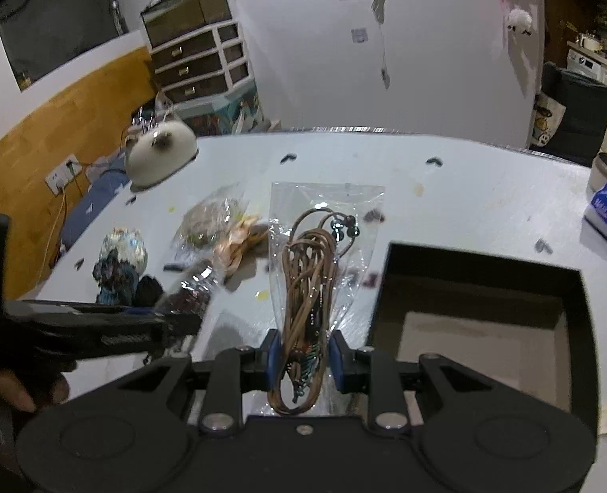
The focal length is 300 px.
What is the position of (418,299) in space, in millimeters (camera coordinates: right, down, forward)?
(119, 54, 285)

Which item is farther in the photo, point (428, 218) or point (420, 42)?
point (420, 42)

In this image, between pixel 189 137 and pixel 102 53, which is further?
pixel 102 53

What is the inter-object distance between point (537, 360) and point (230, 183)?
0.530 metres

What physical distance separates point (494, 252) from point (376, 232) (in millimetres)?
154

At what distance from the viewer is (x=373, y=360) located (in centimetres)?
8.5

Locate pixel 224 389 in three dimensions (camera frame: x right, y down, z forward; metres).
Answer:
(-0.020, 0.036, 0.066)

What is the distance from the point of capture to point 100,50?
898 millimetres

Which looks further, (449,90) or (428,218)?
(449,90)

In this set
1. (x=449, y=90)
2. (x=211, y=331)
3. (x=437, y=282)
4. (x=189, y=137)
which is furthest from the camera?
(x=449, y=90)

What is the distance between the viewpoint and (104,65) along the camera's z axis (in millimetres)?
942

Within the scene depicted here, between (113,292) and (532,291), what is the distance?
0.489 meters

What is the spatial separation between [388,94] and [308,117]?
0.376 meters

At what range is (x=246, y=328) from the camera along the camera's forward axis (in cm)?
30.9

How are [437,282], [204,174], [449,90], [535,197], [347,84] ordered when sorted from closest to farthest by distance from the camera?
[437,282] → [535,197] → [204,174] → [449,90] → [347,84]

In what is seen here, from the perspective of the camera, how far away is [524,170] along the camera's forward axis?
1.310 ft

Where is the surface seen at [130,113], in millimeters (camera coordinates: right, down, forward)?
(-838, -658, 1154)

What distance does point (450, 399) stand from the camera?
58 mm

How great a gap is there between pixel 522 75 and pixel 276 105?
1055 millimetres

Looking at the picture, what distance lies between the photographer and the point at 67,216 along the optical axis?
3.086ft

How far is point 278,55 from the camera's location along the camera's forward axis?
3.450ft

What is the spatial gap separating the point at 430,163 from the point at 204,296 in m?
0.411

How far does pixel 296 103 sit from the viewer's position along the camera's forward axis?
3.944 ft
